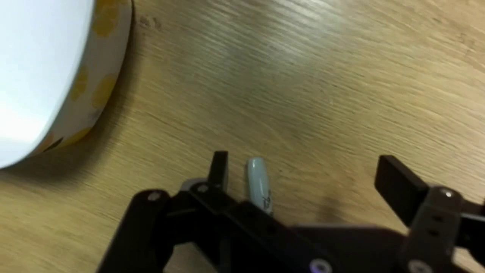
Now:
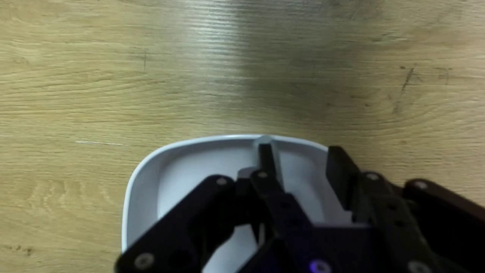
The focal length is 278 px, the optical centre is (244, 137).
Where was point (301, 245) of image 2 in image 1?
on the gripper
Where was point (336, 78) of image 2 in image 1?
out of view
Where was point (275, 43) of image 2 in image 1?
out of view
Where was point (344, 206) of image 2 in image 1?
on the gripper
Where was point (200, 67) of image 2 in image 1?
out of view
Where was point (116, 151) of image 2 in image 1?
out of view
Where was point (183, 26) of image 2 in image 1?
out of view
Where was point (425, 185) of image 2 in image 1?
on the gripper
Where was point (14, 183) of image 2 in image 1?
out of view
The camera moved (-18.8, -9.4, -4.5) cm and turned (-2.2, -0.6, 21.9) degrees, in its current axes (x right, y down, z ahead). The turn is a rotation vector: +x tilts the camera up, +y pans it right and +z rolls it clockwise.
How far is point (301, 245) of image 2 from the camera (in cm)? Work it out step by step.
In image 1: it moves with the camera, so can't triangulate
Estimated depth ≈ 7.6 cm
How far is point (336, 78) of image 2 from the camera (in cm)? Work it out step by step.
In image 1: out of view, so can't triangulate
Estimated depth ≈ 25.5 cm
